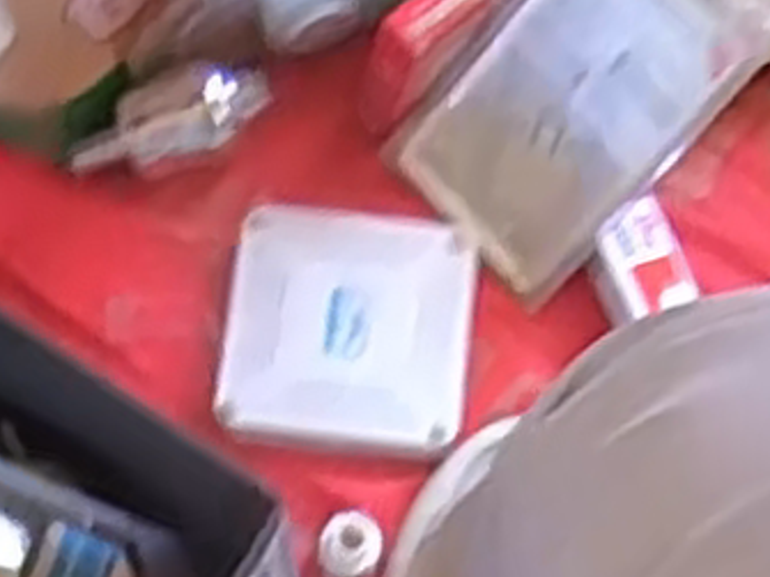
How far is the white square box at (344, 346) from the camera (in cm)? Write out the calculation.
Edge pixels: (225, 312), (471, 341)
True span ≈ 12.9 cm
Span in the image = √((471 − 225)² + (341 − 312)²) = 248 px
Focal length ≈ 1640 px
Distance = focal length × true span ÷ span in the image = 1640 × 12.9 ÷ 248 = 85.3 cm
